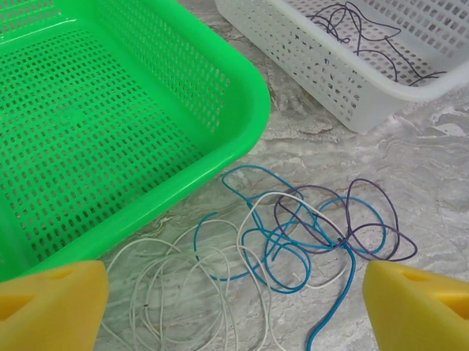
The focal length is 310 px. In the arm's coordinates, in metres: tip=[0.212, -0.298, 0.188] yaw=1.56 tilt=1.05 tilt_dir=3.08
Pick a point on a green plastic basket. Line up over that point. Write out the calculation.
Green plastic basket: at (113, 103)
Where the gripper would land: (216, 335)
Offset right in the image ≈ -0.119 m
Offset up in the image ≈ 0.221 m
Image right, in the arm's axes = (cos(yaw), sin(yaw)) = (cos(1.56), sin(1.56)) = (0.011, 1.000)
Image up, in the arm's axes = (-sin(yaw), cos(yaw)) = (-1.000, 0.011)
Move = offset right · image right + offset up · image up = -0.119 · (0.011, 1.000) + 0.221 · (-1.000, 0.011) = (-0.222, -0.117) m
New position = tip + move = (0.212, -0.298) + (-0.222, -0.117) = (-0.010, -0.415) m
Length of the move = √((-0.222)² + (-0.117)²) = 0.251 m
Already lined up (within 0.02 m)? 0.251 ≥ 0.02, so no
